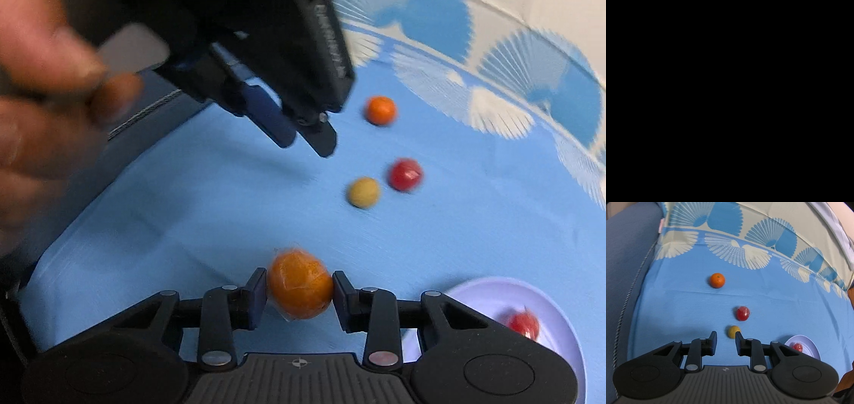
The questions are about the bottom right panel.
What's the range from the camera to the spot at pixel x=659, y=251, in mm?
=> 302mm, roughly.
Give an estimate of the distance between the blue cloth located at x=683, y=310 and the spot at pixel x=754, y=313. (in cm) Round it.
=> roughly 17cm
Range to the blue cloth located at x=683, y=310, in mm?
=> Its depth is about 236mm.
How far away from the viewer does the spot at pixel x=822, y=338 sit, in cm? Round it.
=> That's 32cm.
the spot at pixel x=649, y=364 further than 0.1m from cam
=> No.
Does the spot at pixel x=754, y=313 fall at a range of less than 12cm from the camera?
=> No.
